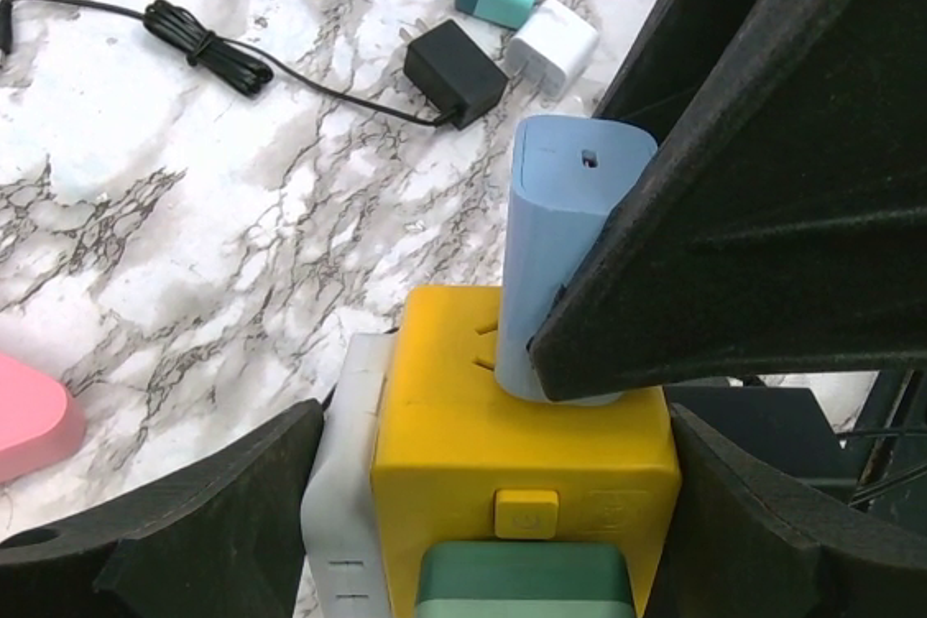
how wide the white adapter at (551,50) is? Reply in plain English.
The real width of the white adapter at (551,50) is roughly 4.4 cm.
At what distance from the camera does the pink power strip appear? Reply in plain English.
Measured from the camera, the pink power strip is 23.9 cm away.
Work out how far the white adapter at (551,50) is from the camera's viewpoint. Reply in plain English.
The distance between the lens and the white adapter at (551,50) is 37.4 cm.
